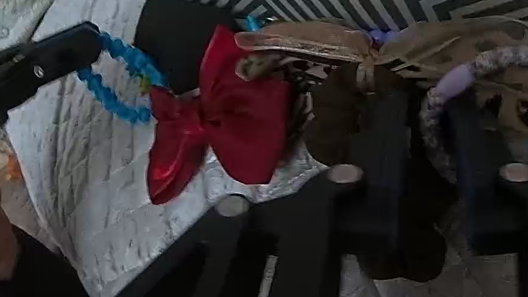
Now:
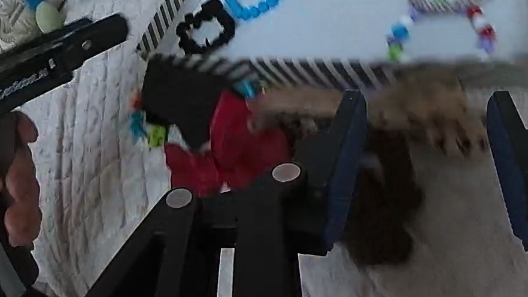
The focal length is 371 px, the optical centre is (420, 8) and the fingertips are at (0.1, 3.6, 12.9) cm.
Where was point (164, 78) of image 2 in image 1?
[161, 11]
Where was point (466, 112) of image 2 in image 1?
out of view
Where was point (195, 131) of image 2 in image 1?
[184, 74]
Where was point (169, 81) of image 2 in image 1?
[165, 14]
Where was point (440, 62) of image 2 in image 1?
out of view
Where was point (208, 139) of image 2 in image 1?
[197, 85]
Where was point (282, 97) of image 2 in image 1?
[288, 35]
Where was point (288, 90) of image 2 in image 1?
[297, 26]
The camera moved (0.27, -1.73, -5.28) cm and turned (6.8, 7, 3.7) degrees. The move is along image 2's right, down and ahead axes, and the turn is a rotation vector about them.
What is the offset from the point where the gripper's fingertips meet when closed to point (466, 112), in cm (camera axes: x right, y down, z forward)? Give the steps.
Match in image 1: out of view, so can't triangulate
Estimated depth ≈ 17.3 cm
Right of the camera ≈ 2.2 cm
Down from the camera ≈ 5.0 cm
Offset = (right, down, depth) − fingertips = (2.2, 5.0, 17.3) − (0.1, 3.6, 12.9) = (2.1, 1.4, 4.4) cm
Would closing now pinch that exact spot? no
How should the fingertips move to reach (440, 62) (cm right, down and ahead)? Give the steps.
Match in image 1: out of view, so can't triangulate
Estimated depth ≈ 18.6 cm
Right of the camera = (x − centre x) × depth ÷ focal length = (440 − 420) × 18.6 ÷ 371 = 1.0 cm
Down from the camera = (y − centre y) × depth ÷ focal length = (62 − 8) × 18.6 ÷ 371 = 2.7 cm
Offset = (right, down, depth) − fingertips = (1.0, 2.7, 18.6) − (0.1, 3.6, 12.9) = (0.9, -0.9, 5.7) cm
Would closing now pinch that exact spot? no
